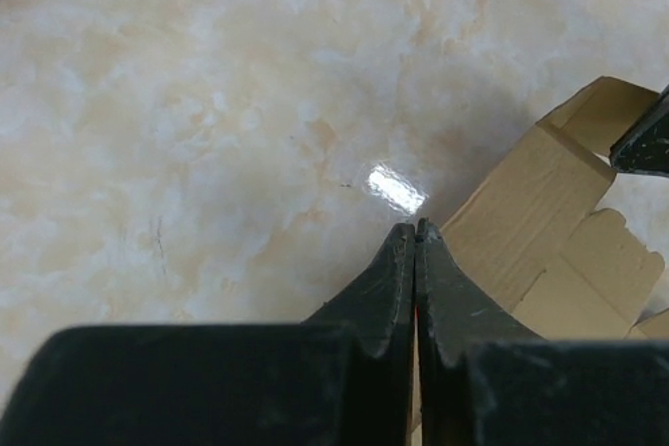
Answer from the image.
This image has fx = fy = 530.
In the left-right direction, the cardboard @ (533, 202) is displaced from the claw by 2.2 inches to the right.
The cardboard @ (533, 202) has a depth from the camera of 10.0 inches.
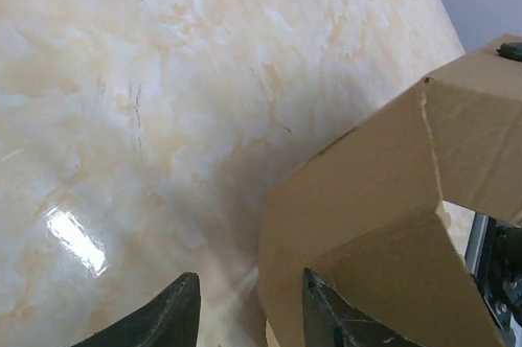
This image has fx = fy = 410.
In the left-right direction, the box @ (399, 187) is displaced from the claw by 1.9 inches to the right.
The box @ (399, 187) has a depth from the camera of 5.1 inches.
